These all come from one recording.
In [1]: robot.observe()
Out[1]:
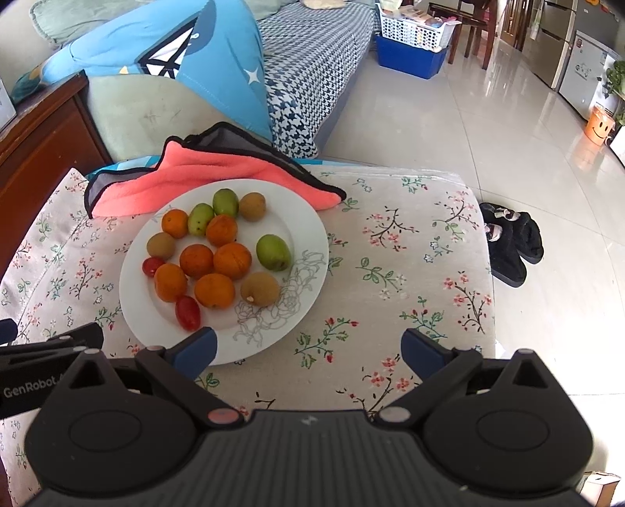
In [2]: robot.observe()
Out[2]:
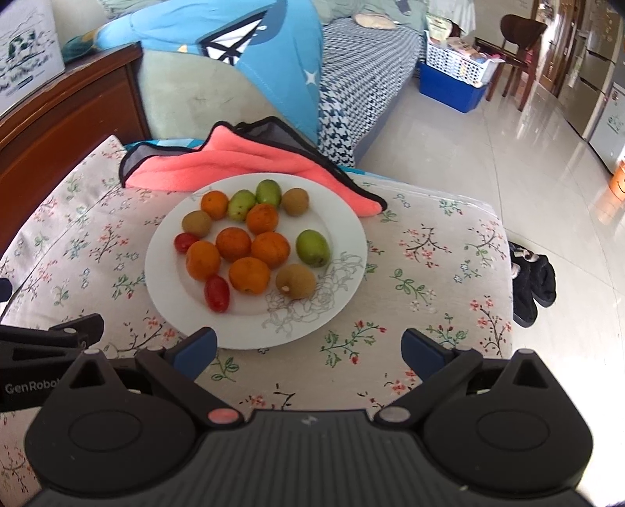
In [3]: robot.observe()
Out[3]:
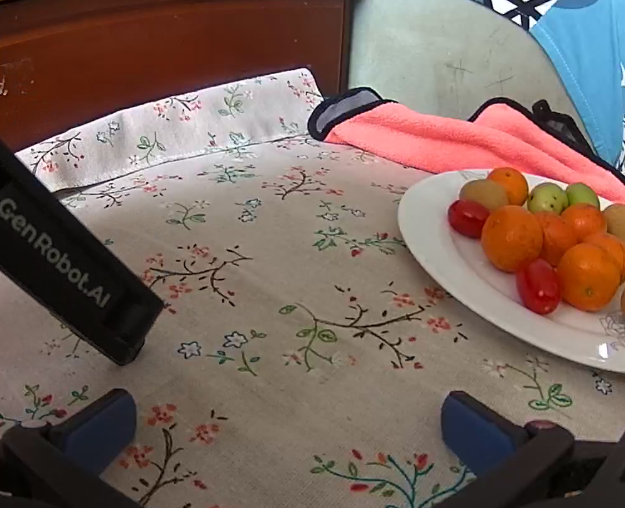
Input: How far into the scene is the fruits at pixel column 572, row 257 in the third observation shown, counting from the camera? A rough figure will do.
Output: 20 cm
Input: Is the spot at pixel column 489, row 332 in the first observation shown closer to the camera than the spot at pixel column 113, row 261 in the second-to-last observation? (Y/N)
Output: Y
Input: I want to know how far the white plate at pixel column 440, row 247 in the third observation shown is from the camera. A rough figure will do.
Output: 23 cm
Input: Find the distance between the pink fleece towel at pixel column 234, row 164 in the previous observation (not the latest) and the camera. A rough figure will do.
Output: 32 cm
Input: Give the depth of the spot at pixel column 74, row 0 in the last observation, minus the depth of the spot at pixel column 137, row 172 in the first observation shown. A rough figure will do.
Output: -6 cm
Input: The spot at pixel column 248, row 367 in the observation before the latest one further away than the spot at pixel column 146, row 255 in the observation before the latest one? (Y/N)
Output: N
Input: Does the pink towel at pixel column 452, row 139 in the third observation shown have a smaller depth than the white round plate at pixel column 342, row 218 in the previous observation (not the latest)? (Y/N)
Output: N
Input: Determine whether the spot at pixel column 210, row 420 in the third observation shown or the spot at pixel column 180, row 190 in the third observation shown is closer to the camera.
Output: the spot at pixel column 210, row 420 in the third observation shown
